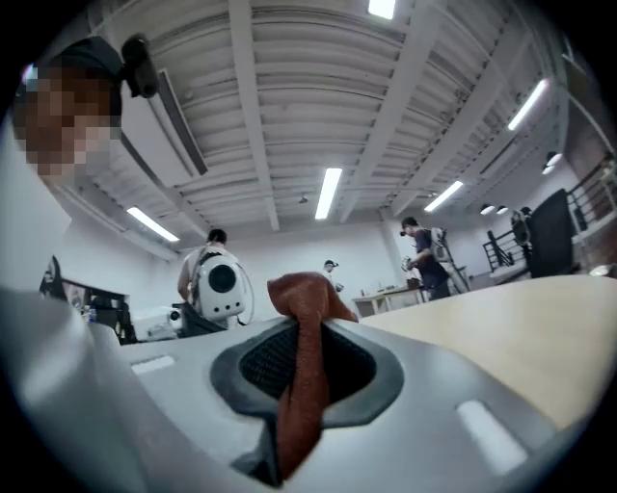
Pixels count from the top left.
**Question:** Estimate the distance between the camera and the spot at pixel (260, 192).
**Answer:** About 9.0 feet from the camera.

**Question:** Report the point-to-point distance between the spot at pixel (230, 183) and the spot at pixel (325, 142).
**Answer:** I get 5.9 feet.

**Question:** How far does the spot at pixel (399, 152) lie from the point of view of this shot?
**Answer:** I'd say 7.3 feet.

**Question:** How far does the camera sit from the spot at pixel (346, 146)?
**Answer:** That's 6.8 feet.

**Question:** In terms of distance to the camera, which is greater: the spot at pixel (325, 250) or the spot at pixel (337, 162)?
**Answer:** Probably the spot at pixel (325, 250).

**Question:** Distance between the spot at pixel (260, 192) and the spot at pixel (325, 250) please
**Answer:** About 6.6 feet apart.

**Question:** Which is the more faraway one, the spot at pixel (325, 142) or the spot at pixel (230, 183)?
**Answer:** The spot at pixel (230, 183) is more distant.

